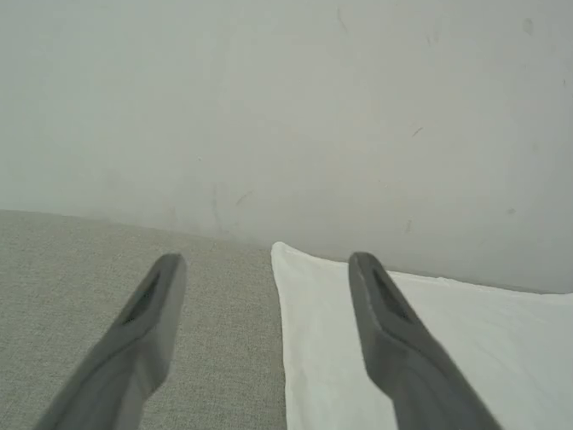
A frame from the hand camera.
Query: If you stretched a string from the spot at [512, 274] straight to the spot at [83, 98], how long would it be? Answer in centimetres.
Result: 62.7 centimetres
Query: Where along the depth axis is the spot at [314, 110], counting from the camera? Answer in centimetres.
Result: 50.6 centimetres
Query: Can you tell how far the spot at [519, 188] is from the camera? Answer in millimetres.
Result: 541 millimetres
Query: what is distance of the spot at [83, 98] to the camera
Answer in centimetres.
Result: 51.3 centimetres
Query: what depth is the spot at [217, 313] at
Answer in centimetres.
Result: 32.7 centimetres
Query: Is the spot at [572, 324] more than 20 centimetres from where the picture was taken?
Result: Yep
